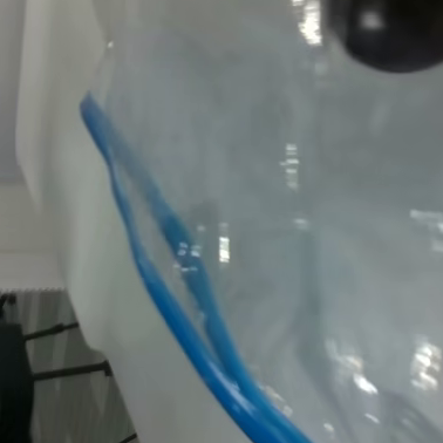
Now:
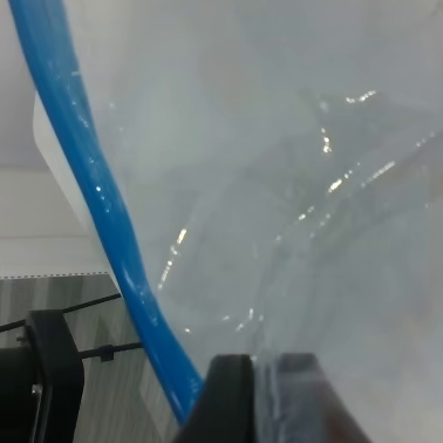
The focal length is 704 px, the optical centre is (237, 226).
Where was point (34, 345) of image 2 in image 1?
out of view
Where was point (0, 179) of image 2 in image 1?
[6, 193]
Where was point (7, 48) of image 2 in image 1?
out of view
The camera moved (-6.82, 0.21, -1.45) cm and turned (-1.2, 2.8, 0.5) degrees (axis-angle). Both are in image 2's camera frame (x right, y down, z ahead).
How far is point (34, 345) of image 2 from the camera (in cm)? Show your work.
Same point in image 1: out of view, so can't triangulate
Depth ≈ 61.5 cm
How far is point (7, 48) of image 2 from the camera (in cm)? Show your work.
Same point in image 1: out of view, so can't triangulate
Depth ≈ 90.0 cm
